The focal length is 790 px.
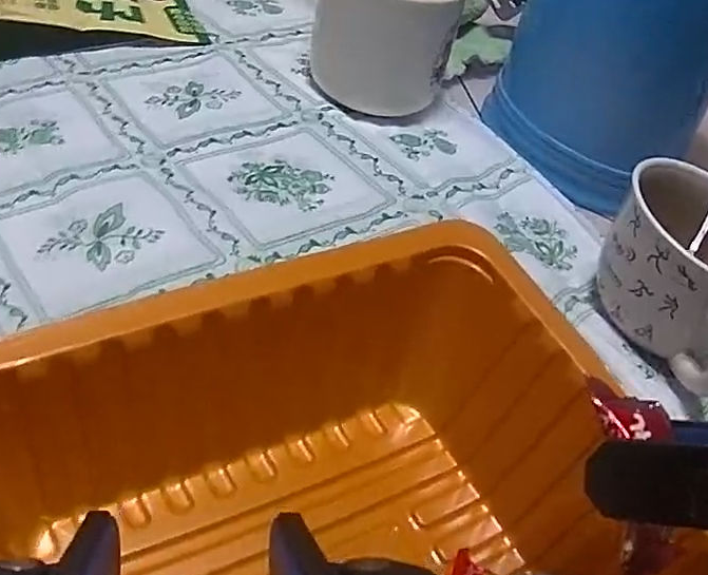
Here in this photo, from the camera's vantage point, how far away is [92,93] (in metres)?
0.41

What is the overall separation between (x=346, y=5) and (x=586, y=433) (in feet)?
0.85

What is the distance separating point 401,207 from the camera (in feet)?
1.28

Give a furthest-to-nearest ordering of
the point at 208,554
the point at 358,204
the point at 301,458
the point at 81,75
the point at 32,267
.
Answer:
the point at 81,75 → the point at 358,204 → the point at 32,267 → the point at 301,458 → the point at 208,554

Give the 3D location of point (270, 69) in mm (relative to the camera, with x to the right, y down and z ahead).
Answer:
(-47, -133, 464)

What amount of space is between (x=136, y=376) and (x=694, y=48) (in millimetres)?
337

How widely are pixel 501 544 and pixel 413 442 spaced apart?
0.05 m

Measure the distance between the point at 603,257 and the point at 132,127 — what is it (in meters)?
0.25

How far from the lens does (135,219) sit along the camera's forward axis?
0.34 m

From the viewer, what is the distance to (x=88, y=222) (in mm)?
334

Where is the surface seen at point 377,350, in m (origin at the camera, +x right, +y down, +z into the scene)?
(0.008, 0.023, 0.283)

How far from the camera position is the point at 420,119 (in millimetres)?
458

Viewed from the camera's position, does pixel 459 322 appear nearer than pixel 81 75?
Yes

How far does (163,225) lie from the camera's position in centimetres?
34.1

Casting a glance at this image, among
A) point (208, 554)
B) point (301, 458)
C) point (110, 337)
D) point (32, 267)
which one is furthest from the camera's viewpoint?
point (32, 267)

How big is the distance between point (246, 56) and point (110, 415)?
30.4 cm

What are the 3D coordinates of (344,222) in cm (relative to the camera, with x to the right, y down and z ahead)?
(-0.4, -3.1, 37.5)

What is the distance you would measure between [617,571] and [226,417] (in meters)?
0.14

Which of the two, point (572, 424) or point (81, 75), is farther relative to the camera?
point (81, 75)

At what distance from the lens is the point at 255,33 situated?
0.49 m

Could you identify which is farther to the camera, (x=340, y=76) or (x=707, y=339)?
(x=340, y=76)

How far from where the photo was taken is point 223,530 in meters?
0.25

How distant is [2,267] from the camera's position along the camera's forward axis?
0.30 m
